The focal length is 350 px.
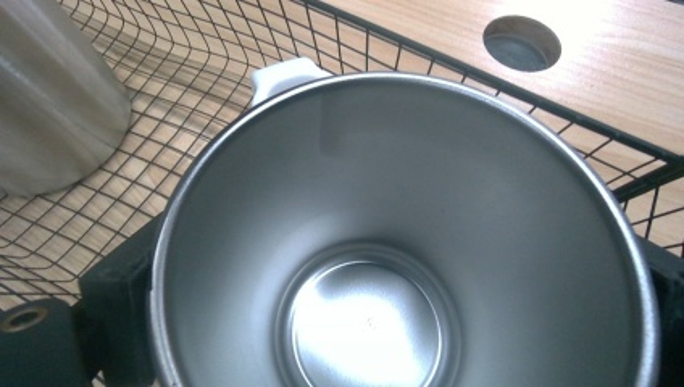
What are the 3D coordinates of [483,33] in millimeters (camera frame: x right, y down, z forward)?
(95, -107, 233)

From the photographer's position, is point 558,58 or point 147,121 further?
point 558,58

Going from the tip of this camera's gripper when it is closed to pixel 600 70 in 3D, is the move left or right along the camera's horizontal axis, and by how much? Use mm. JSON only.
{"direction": "right", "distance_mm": 156}

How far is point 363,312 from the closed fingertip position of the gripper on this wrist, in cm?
3.3

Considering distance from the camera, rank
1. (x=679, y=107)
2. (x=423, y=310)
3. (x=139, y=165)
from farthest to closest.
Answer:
(x=679, y=107), (x=139, y=165), (x=423, y=310)

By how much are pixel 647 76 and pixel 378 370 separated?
24.7 cm

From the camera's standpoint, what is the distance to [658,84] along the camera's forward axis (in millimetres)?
216

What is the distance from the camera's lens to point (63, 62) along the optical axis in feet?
0.494

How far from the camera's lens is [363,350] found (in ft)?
0.364

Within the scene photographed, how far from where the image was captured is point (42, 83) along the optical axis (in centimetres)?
14.6

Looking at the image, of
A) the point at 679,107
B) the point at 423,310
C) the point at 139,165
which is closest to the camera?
the point at 423,310

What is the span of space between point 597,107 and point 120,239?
0.276 meters

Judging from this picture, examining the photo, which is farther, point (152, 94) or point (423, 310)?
point (152, 94)

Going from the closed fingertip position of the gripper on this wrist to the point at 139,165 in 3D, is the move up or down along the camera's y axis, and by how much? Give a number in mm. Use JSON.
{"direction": "up", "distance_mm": 22}

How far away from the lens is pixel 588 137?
19.7cm

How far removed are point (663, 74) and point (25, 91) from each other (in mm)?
342

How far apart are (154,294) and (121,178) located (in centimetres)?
15.3

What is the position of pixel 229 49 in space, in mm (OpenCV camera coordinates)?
(-71, -92, 224)

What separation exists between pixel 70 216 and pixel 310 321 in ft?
0.479

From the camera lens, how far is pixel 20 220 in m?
0.177

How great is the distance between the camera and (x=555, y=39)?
232 millimetres

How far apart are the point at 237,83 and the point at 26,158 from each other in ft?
0.358

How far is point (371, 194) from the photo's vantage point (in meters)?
0.101

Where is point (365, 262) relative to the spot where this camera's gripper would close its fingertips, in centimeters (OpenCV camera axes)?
(0.0, 1.8, 1.1)

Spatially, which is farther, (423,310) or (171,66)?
(171,66)

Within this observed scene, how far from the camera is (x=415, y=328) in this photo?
4.49 inches

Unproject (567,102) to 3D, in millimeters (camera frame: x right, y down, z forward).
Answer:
(136, -55, 210)
